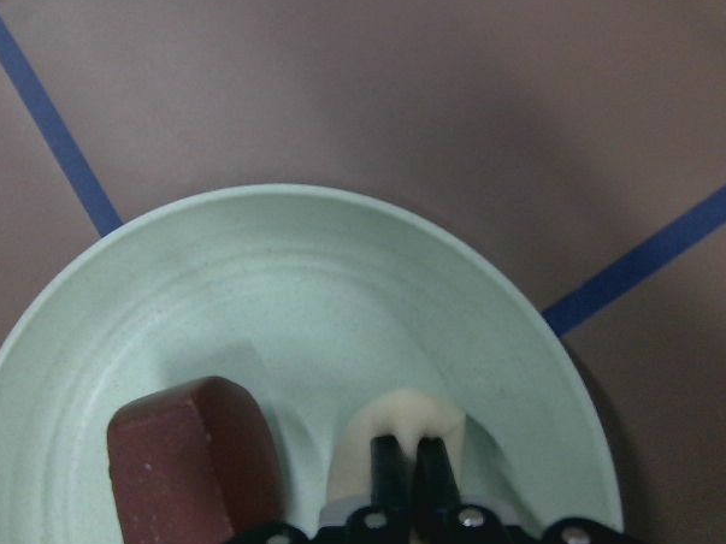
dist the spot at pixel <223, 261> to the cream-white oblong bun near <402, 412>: 0.08 meters
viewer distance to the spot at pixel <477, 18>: 0.20 meters
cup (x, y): not found
